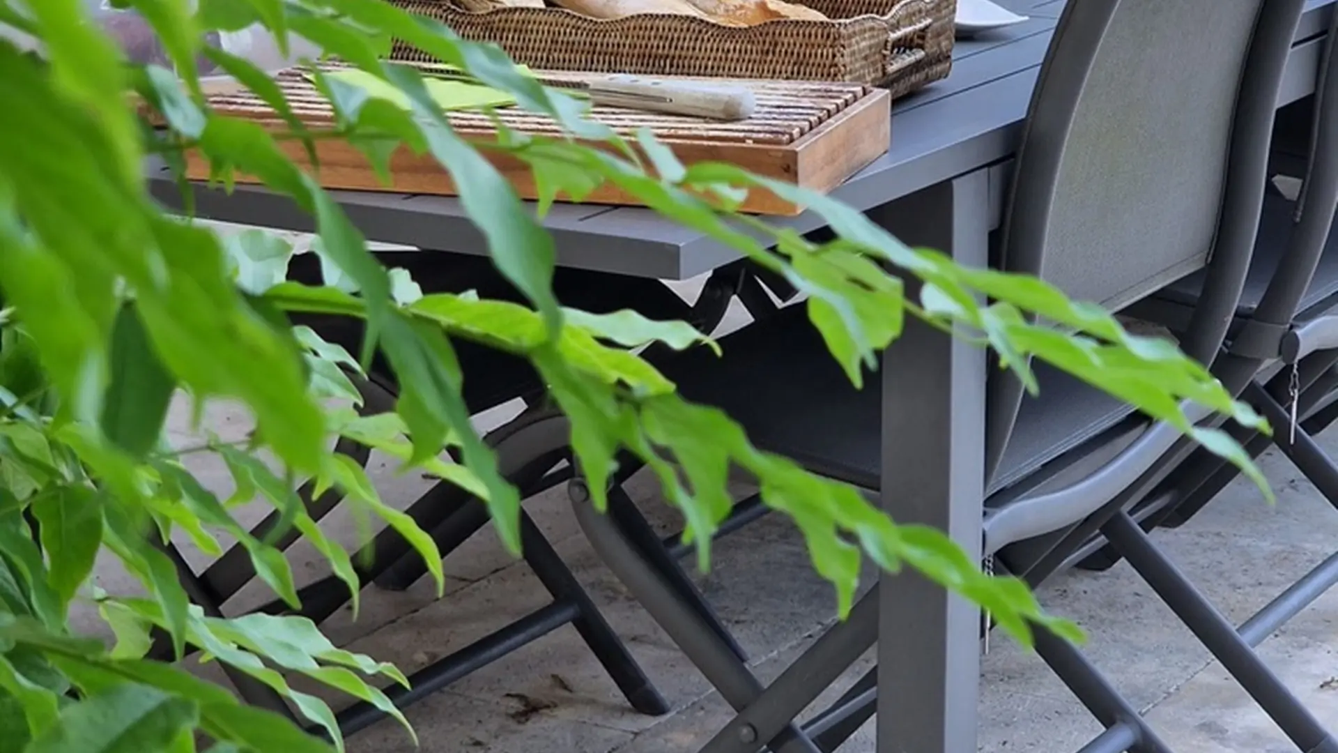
(1) So how much further back is the knife at (640, 93) than the surface at (92, 183), then? In cm, please. No need to be exact. Say it as you would aloud.
Solution: seventy-eight centimetres
(2) farther from camera: the surface at (952, 466) than the green leaf at (488, 203)?
Solution: yes
(3) How far off is the surface at (943, 215) from whoever took this picture? In cm, please. No need to be exact. Say it as you would aloud.
Solution: one hundred fifty-two centimetres
(4) For this image, determine the depth of the surface at (1083, 227). In cm, please. No need to be exact. Say it as you would aloud.
Solution: one hundred sixty centimetres
